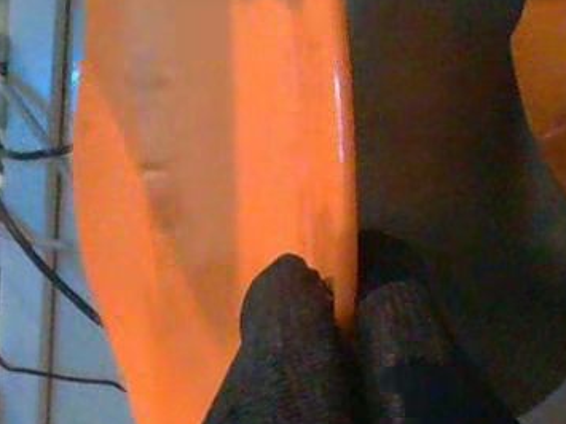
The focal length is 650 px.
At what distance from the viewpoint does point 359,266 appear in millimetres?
83

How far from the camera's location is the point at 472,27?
17.73 inches

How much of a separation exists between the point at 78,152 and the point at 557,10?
0.289m

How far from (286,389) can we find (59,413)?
53.7 centimetres

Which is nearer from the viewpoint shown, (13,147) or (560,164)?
(560,164)

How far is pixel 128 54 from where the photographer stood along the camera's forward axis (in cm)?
23.3

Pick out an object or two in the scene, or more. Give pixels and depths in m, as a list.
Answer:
- plate (200,142): 0.187 m

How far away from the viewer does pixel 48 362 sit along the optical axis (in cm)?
52.6

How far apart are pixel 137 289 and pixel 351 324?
0.555 ft

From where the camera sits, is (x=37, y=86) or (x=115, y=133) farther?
(x=37, y=86)

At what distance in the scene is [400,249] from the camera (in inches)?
3.46

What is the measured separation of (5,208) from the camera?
0.503 m

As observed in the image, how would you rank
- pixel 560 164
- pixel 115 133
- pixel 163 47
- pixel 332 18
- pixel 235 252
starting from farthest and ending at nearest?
pixel 560 164 → pixel 115 133 → pixel 163 47 → pixel 235 252 → pixel 332 18

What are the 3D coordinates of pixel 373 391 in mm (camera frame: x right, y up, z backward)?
(9, -19, -66)

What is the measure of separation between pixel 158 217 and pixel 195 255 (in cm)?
3.3

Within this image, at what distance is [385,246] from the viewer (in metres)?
0.087

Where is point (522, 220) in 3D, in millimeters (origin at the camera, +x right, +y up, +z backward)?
(159, -7, -427)

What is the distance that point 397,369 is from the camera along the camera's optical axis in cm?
6.5
